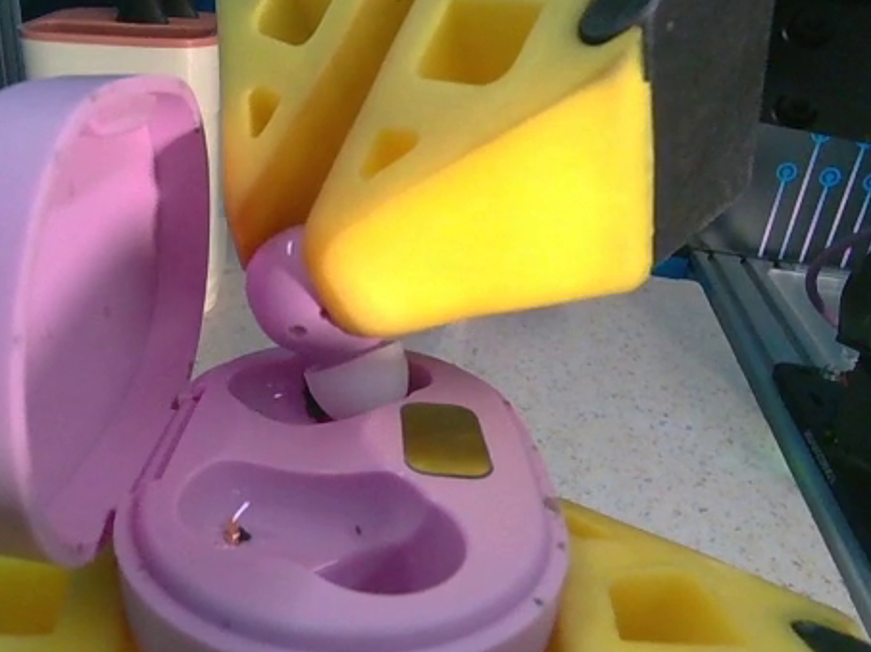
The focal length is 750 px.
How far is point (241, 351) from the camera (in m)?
0.520
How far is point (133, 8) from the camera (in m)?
0.520
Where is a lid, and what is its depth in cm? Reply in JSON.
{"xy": [52, 316], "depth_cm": 6.4}
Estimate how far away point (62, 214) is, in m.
0.065
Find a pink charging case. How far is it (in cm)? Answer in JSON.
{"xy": [412, 637], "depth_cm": 5.0}
